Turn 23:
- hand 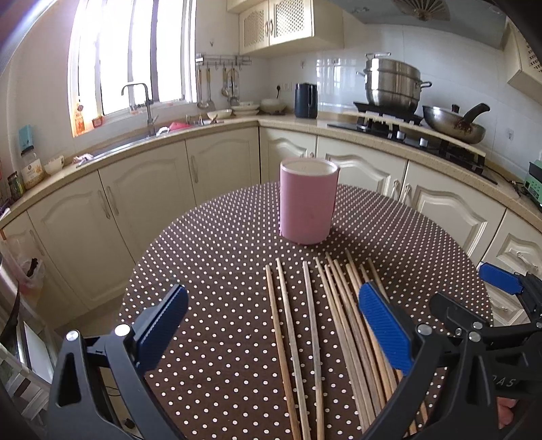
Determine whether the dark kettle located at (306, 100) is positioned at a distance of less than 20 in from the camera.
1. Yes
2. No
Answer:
2
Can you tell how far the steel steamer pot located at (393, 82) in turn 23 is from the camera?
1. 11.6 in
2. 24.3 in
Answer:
2
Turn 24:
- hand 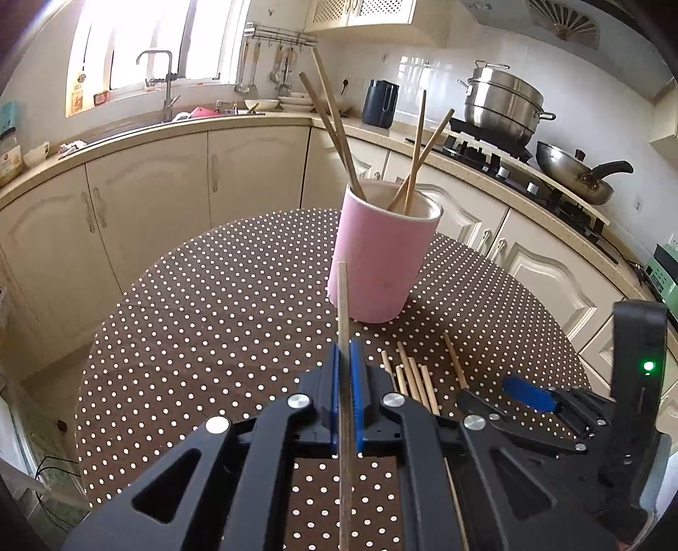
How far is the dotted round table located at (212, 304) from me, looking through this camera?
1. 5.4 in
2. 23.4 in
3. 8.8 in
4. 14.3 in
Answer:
3
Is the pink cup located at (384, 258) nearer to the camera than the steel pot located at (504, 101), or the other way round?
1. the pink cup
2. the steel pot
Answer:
1
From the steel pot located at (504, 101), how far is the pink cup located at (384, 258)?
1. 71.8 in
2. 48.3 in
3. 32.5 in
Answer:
3
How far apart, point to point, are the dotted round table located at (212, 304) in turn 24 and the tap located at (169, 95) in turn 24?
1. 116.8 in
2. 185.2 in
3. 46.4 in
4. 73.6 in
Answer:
3
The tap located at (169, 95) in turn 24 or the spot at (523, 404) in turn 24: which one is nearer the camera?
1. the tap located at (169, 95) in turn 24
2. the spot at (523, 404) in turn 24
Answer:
2
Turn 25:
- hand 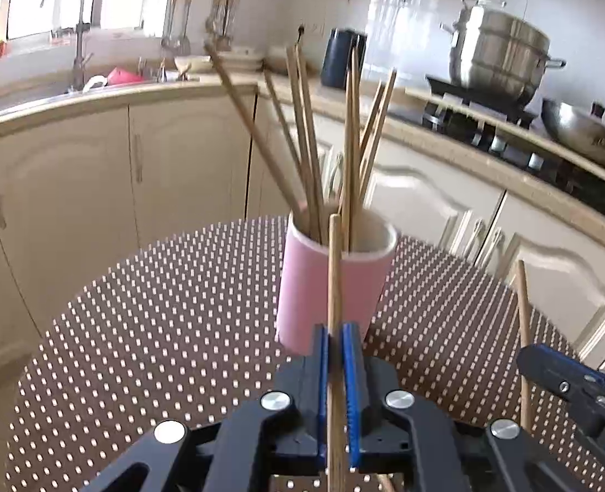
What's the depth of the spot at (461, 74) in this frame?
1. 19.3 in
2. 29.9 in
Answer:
2
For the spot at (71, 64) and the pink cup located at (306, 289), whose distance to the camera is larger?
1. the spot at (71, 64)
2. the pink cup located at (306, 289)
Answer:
1
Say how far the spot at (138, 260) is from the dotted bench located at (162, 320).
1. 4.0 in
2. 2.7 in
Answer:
1
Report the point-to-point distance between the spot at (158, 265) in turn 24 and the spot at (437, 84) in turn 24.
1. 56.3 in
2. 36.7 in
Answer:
1
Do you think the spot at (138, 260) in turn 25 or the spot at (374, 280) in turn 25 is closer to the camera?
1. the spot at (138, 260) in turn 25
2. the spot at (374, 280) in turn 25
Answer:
2
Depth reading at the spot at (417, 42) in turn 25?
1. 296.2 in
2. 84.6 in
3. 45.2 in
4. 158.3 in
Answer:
3
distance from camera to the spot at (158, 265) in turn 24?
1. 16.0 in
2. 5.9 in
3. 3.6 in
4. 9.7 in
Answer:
4
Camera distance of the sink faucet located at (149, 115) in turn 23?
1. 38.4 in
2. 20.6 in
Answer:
1
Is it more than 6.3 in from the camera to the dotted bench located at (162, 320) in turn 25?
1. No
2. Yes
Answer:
2
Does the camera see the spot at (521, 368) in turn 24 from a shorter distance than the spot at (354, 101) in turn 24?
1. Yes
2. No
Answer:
1
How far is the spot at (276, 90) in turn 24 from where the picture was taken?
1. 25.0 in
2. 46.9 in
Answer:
2
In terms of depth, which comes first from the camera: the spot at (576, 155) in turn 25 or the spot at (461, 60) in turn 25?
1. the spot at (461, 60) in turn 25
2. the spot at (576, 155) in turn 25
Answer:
2
